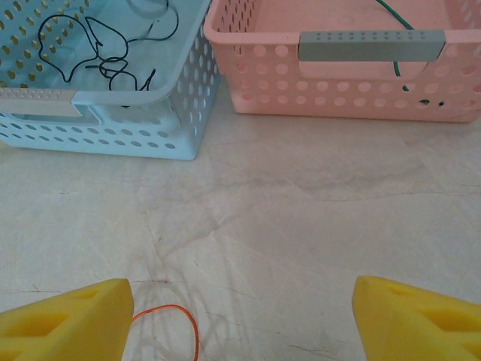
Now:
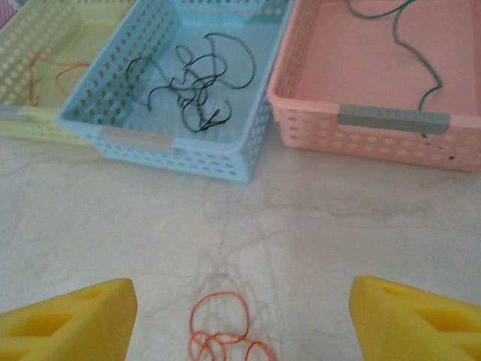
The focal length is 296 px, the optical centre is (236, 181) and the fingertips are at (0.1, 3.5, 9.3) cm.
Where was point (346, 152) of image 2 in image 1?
[312, 112]
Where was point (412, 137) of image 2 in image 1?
[394, 76]
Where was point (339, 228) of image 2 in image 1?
[313, 204]
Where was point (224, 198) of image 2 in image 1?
[162, 182]
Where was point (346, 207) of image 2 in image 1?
[320, 178]
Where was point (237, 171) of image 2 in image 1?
[176, 142]
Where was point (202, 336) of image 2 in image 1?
out of view
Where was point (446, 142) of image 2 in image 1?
[436, 79]
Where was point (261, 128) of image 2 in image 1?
[204, 89]
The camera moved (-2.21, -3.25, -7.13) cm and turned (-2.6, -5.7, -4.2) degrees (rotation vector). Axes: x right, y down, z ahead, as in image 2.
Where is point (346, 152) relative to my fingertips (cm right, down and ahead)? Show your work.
Match in image 1: (312, 112)
Lens distortion: small
With the camera's turn undone = (312, 112) rotated by (2.6, 5.7, 4.2) degrees = (351, 102)
Disparity in y = 102 − 152 = -50 px
Pixels from centre = 102 − 181 = -79 px
Depth = (focal length × move down − pixels from centre × move ahead) ÷ disparity = (296 × (-3.25) − (-79) × (-7.13)) ÷ (-50) = (-962 − 563.27) ÷ (-50) = -1525.27 ÷ (-50) = 30.5 cm
Right of the camera = (x − centre x) × depth ÷ focal length = (346 − 236) × 30.5 ÷ 296 = 11.3 cm
Down from the camera = (y − centre y) × depth ÷ focal length = (152 − 181) × 30.5 ÷ 296 = -3.0 cm
Offset = (right, down, depth) − fingertips = (11.3, -3.0, 30.5) − (0.1, 3.5, 9.3) = (11.2, -6.5, 21.2) cm
Would closing now pinch that exact spot? no
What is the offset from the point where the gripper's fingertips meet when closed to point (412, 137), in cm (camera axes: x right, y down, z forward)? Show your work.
Match in image 1: (394, 76)
Lens distortion: small
With the camera's turn undone = (394, 76) rotated by (2.6, 5.7, 4.2) degrees = (446, 67)
Disparity in y = 67 − 137 = -70 px
Pixels from centre = 67 − 181 = -114 px
Depth = (focal length × move down − pixels from centre × move ahead) ÷ disparity = (296 × (-3.25) − (-114) × (-7.13)) ÷ (-70) = (-962 − 812.82) ÷ (-70) = -1774.82 ÷ (-70) = 25.4 cm
Right of the camera = (x − centre x) × depth ÷ focal length = (412 − 236) × 25.4 ÷ 296 = 15.1 cm
Down from the camera = (y − centre y) × depth ÷ focal length = (137 − 181) × 25.4 ÷ 296 = -3.8 cm
Offset = (right, down, depth) − fingertips = (15.1, -3.8, 25.4) − (0.1, 3.5, 9.3) = (15.0, -7.3, 16.1) cm
Would closing now pinch that exact spot? no
